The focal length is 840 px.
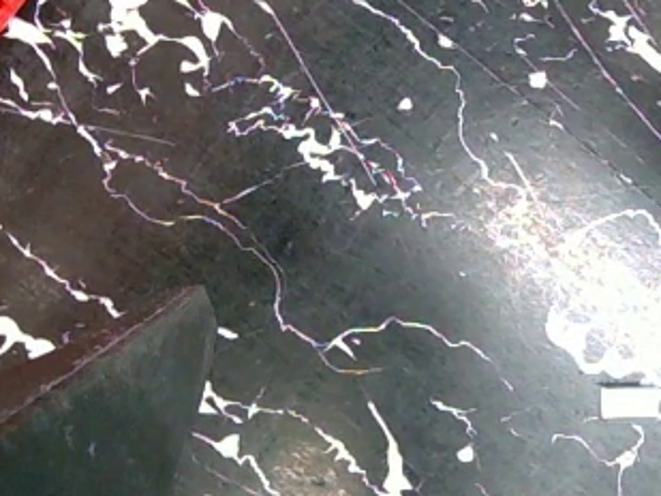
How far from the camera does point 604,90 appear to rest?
11.46 inches

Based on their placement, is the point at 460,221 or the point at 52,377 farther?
the point at 460,221

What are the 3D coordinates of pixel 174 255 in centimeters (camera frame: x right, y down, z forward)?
(-5.3, 0.2, 30.2)

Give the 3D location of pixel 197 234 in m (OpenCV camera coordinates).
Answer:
(-0.045, -0.005, 0.301)

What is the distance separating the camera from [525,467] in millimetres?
294

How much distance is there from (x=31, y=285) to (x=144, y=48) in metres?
0.09

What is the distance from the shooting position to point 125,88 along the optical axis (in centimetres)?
30.3

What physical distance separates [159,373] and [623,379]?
20.8 centimetres

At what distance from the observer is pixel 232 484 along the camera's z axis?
0.989ft

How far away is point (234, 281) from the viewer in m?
0.30

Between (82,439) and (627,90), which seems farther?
(627,90)

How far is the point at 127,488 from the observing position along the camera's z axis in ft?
0.40

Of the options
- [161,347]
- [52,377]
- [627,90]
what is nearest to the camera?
[52,377]

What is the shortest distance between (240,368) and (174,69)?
108 millimetres

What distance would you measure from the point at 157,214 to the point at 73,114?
4.6 cm

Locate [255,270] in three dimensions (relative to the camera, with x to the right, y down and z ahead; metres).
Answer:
(-0.025, 0.007, 0.300)

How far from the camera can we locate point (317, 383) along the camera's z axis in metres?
0.30

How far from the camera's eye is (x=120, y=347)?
0.391 feet

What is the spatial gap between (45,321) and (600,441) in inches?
7.81

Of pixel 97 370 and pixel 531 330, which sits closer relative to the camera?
pixel 97 370

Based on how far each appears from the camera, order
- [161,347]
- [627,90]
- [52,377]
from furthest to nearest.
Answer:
[627,90] > [161,347] > [52,377]

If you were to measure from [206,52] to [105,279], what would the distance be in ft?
0.28

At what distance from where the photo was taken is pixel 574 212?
292 millimetres
